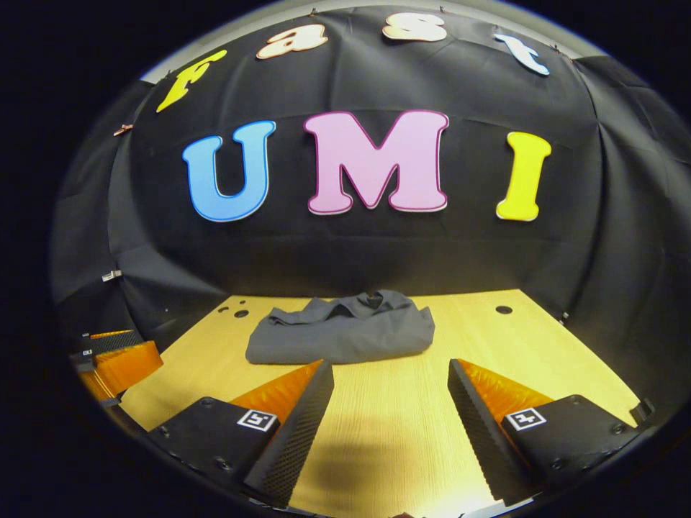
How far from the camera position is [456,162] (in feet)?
1.564

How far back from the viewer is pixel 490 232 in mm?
557

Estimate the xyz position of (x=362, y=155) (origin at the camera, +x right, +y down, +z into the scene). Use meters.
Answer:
(0.030, -0.274, 0.492)

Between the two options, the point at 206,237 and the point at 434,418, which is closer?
the point at 434,418

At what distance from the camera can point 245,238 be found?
0.645 meters

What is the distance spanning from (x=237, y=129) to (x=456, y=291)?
857 mm

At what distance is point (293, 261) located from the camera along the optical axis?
0.677 metres

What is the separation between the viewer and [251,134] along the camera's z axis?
0.492m

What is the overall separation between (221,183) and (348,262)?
0.455 metres

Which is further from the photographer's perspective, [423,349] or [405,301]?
[405,301]

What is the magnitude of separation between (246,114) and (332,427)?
792mm

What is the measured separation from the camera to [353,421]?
0.277 meters

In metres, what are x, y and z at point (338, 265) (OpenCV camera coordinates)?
(-0.020, 0.020, 0.666)

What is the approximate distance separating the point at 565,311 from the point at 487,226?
0.559 meters

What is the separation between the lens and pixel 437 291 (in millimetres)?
679

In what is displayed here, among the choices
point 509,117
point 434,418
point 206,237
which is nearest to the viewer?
point 434,418

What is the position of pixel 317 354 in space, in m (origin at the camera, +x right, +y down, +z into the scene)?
(-0.065, 0.218, 0.435)

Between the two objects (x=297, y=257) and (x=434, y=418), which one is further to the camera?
(x=297, y=257)

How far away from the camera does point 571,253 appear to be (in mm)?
534

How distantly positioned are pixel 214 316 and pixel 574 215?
1253 mm

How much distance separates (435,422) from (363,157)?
61.5 centimetres

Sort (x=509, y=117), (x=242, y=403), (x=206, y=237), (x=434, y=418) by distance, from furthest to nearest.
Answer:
(x=206, y=237) > (x=509, y=117) > (x=434, y=418) > (x=242, y=403)

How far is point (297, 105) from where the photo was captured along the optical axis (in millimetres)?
450
